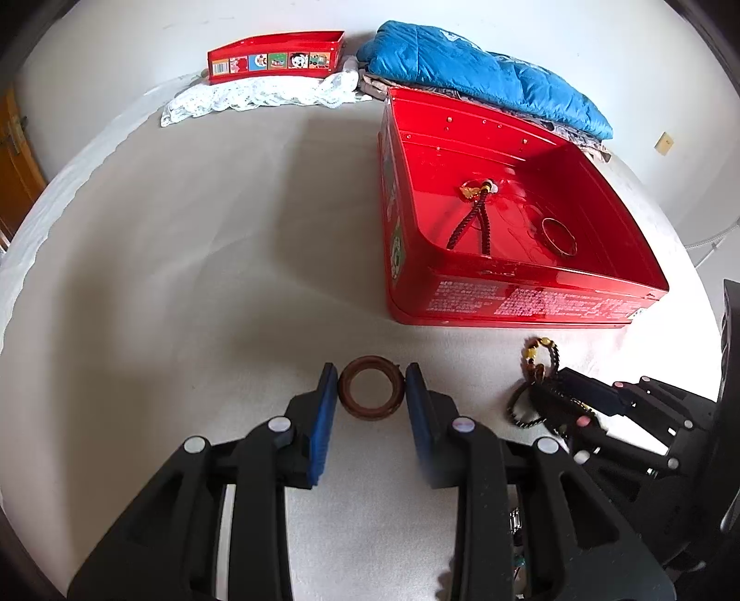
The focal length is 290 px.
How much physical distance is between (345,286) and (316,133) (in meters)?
0.207

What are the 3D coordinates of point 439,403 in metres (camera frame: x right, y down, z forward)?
(0.023, 0.034, 0.090)

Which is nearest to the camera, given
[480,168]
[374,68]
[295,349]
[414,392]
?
[414,392]

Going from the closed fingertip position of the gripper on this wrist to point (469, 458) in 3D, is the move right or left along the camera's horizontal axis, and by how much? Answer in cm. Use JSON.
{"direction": "right", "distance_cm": 2.6}

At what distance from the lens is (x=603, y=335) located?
18.8 cm

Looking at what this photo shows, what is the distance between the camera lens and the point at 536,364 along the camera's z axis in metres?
0.167

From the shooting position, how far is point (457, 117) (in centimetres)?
25.0

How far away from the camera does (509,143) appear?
271 millimetres

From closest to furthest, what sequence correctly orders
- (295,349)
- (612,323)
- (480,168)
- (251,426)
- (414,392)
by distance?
(414,392) → (251,426) → (295,349) → (612,323) → (480,168)

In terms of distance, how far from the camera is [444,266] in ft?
0.395

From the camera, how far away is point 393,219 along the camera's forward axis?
0.163 m

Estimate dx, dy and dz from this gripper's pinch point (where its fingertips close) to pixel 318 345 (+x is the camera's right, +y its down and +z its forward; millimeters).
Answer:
(-29, -12, 26)

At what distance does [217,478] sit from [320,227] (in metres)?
0.174

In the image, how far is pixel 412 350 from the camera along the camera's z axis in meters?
0.162

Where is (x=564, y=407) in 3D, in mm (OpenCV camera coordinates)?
(110, 59, 127)

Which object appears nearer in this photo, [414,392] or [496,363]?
[414,392]

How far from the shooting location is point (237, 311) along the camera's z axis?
15.9cm

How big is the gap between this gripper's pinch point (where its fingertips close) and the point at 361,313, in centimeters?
4.9

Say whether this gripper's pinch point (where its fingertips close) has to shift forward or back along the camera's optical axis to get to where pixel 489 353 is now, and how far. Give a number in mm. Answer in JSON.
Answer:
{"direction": "forward", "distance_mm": 37}

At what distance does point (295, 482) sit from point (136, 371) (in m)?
0.142

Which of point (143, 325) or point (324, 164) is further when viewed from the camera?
point (324, 164)

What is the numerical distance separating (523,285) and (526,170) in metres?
0.262

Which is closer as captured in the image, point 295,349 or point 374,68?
point 295,349

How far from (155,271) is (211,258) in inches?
1.93

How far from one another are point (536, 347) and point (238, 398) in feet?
0.628

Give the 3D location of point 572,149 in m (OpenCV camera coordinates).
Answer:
(0.252, -0.195, 0.251)

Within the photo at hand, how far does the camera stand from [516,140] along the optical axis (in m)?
0.267
